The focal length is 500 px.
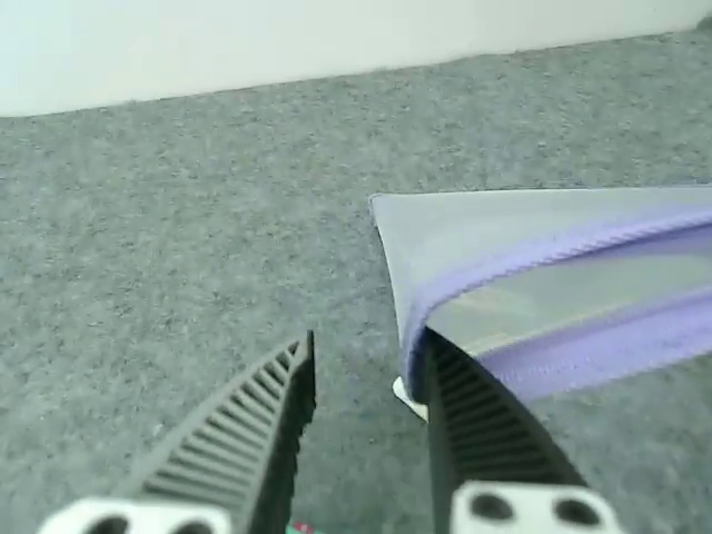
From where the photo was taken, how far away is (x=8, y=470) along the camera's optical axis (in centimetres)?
21.2

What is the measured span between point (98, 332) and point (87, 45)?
22.6 centimetres

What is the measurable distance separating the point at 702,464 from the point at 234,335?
231 millimetres

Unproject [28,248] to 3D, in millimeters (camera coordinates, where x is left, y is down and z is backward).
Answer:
(190, -11, -294)

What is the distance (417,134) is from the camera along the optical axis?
38.9 cm

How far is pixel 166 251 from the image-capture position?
29.8 centimetres

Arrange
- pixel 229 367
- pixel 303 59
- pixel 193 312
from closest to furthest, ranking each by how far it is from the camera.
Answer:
pixel 229 367, pixel 193 312, pixel 303 59

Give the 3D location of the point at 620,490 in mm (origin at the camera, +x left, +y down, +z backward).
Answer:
(-116, 97, -221)

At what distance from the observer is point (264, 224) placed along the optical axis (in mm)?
317

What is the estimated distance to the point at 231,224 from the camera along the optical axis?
31.6 centimetres

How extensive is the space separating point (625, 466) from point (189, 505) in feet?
0.716

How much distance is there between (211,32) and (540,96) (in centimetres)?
27.4

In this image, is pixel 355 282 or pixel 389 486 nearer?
pixel 389 486

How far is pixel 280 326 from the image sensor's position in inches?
10.53

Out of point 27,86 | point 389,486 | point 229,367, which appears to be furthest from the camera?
point 27,86

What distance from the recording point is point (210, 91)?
41.4 cm

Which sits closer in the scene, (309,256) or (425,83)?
(309,256)

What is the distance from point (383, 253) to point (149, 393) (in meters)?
0.149

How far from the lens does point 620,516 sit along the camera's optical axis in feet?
0.698

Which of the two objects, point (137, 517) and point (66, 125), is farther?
point (66, 125)

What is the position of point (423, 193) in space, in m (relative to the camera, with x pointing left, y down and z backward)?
(-0.047, -0.051, -0.344)

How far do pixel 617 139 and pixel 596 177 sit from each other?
0.059m

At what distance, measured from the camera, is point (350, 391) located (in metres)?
0.245
